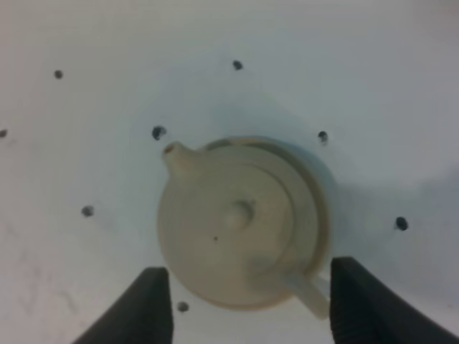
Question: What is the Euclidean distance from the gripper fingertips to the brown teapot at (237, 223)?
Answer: Something like 8.8 centimetres.

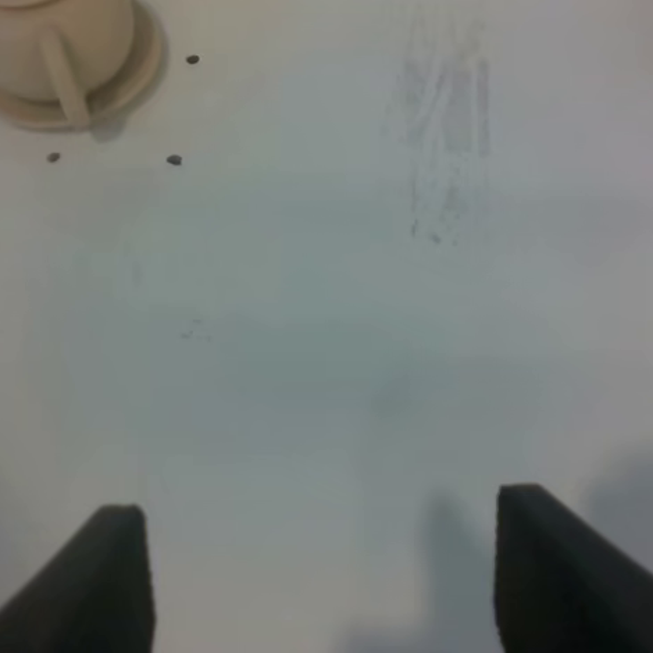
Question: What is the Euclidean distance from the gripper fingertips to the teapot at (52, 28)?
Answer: Something like 35.7 centimetres.

